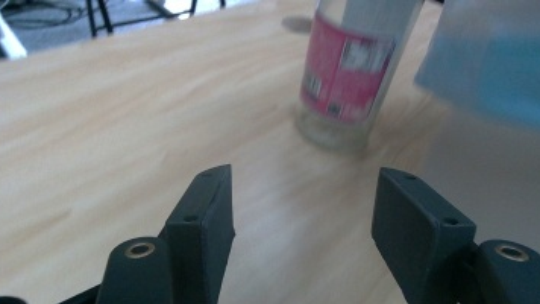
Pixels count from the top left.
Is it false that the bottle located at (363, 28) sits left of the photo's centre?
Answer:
yes
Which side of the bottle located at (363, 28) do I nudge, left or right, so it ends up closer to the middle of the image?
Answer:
right
